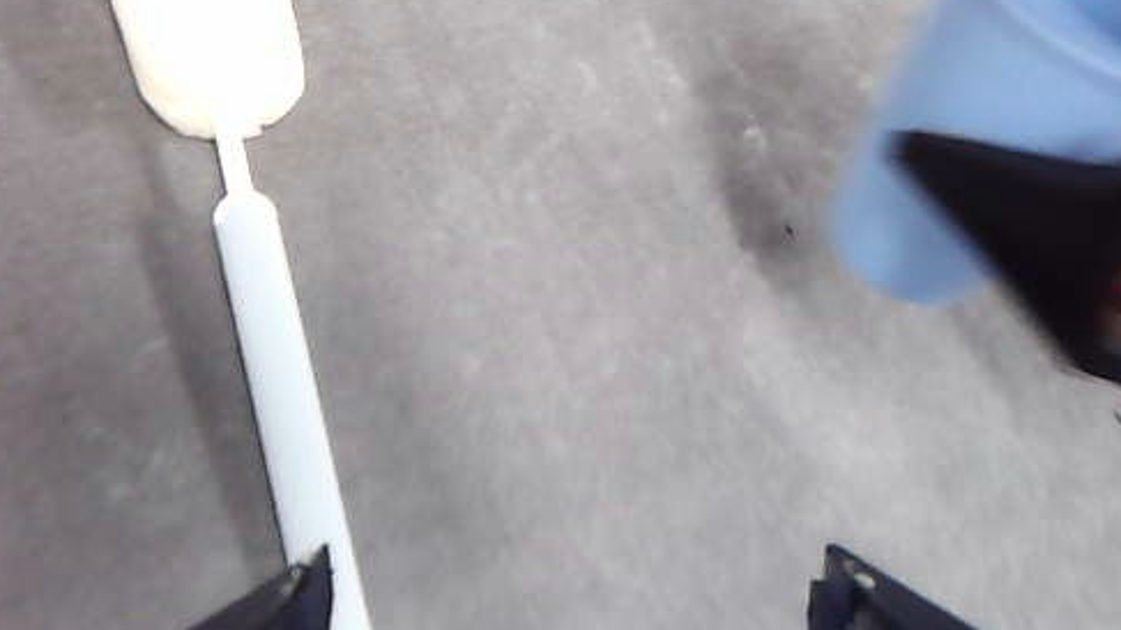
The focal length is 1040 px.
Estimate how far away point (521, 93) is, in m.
0.42
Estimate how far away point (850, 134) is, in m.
0.47
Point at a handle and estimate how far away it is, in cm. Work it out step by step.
Pixel: (249, 235)
Endpoints: (266, 456), (329, 443)
Span in the image = sqrt((329 - 266)^2 + (456 - 443)^2) = 64 px
Actual span ≈ 1.9 cm
Distance = focal length * actual span / span in the image = 1040 * 1.9 / 64 = 30.9 cm
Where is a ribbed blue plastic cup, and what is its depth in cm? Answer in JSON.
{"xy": [1007, 51], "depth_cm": 27.8}
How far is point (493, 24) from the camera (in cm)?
43.4
